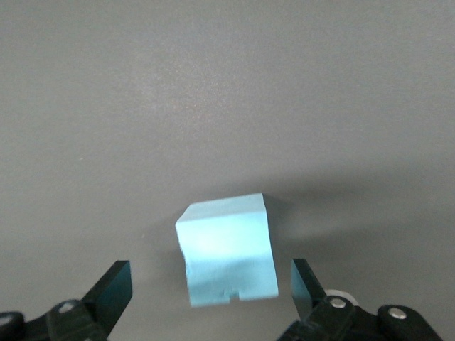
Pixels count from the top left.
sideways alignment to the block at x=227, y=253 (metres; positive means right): 0.009
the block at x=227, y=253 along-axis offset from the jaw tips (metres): 0.008
